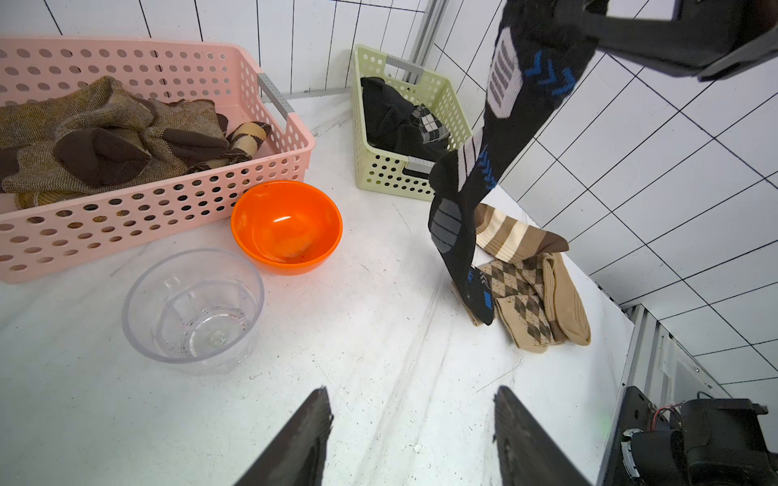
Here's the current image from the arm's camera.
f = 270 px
fingertips to the orange bowl near (287, 221) (cm) = 29
claw tip to the brown striped sock near (511, 240) distance (cm) = 42
